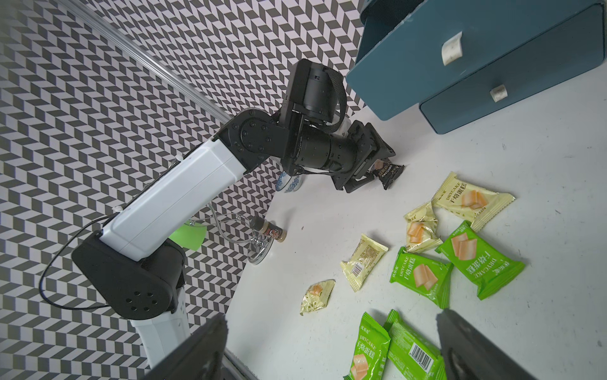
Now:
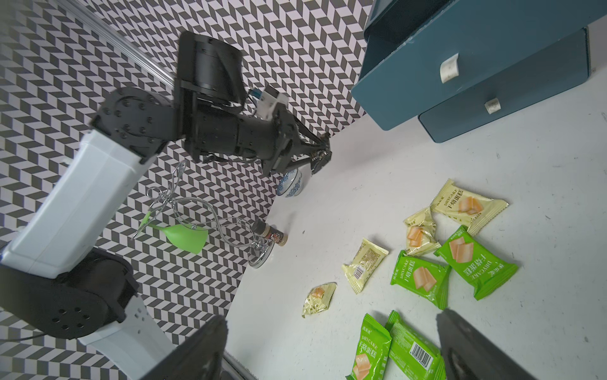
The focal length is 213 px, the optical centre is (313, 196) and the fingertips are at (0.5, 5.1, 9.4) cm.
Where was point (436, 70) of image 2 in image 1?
[437, 51]
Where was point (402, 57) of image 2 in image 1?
[400, 37]
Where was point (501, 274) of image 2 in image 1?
[506, 272]
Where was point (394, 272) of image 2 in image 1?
[394, 270]
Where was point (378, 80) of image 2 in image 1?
[375, 63]
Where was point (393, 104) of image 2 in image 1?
[392, 90]
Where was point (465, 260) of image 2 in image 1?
[468, 257]
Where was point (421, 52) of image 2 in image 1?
[420, 31]
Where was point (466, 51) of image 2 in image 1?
[470, 28]
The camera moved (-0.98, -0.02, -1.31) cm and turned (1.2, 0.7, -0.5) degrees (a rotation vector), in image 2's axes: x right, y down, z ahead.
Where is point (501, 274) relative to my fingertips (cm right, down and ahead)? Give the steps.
In image 1: (506, 272)
Lens distortion: small
Without the rotation = (506, 272) rotated by (-1.2, -0.7, 0.5) degrees = (502, 278)
Parallax in y = 278 - 274 = 4 px, too small to triangulate
Depth: about 22.3 cm
Right of the camera: about 19.7 cm
Down from the camera: about 7.5 cm
Offset = (right, down, depth) - fingertips = (19.7, 7.5, 22.3) - (0.5, 5.1, 9.4) = (19.2, 2.4, 12.9) cm
Would closing now pinch that exact spot? no
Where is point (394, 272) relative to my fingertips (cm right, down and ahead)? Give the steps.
In image 1: (394, 270)
Lens distortion: small
Without the rotation = (394, 270) rotated by (-1.2, -0.7, 0.5) degrees = (391, 275)
Parallax in x = 391 - 394 = -3 px, too small to triangulate
Depth: about 30.6 cm
Right of the camera: about 11.6 cm
Down from the camera: about 10.2 cm
Offset = (right, down, depth) - fingertips = (11.6, 10.2, 30.6) - (0.5, 5.1, 9.4) = (11.1, 5.1, 21.2) cm
Would closing now pinch that exact spot? no
